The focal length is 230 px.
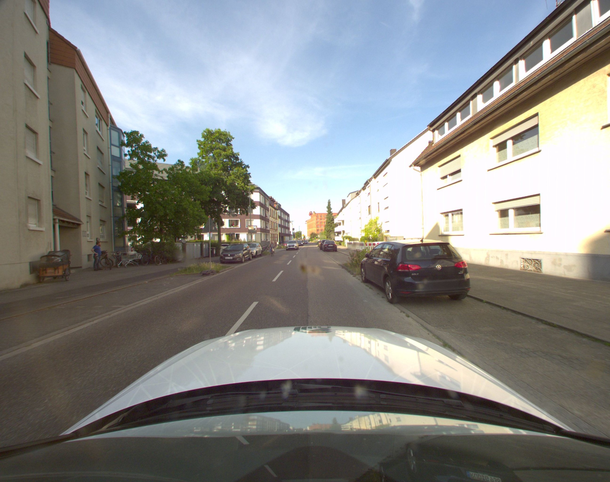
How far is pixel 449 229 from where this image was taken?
12850 mm

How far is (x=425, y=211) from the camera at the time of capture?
1507 cm

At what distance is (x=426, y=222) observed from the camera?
15081 mm

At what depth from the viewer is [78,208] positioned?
13631 mm

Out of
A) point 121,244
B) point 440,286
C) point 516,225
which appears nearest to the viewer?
point 440,286

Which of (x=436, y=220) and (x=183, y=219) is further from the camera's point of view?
(x=183, y=219)

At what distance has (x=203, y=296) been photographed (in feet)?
21.7

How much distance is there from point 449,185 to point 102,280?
17.3 meters

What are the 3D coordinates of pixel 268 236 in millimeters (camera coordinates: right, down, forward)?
(-10863, -915, 60445)

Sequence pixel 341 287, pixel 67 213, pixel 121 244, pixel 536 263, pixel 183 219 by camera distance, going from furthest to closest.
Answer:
pixel 121 244 > pixel 183 219 > pixel 67 213 > pixel 536 263 > pixel 341 287

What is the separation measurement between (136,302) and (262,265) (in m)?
9.10

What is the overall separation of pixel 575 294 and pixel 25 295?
14.7 m

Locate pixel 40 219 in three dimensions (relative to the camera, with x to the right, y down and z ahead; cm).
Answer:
(-1135, -83, 963)

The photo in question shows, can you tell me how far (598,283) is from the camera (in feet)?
19.2

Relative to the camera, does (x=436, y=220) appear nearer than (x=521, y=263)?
No

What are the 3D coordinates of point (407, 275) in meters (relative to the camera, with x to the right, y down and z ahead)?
(2.11, 0.75, 4.91)

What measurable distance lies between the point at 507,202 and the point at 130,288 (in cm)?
1467

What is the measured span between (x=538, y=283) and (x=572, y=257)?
1994 mm

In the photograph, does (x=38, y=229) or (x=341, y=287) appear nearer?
(x=341, y=287)

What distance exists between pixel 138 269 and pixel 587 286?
18.9 meters

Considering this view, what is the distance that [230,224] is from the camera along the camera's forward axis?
48485 mm

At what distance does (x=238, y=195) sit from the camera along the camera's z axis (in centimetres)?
2914

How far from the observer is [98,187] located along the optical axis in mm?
17825
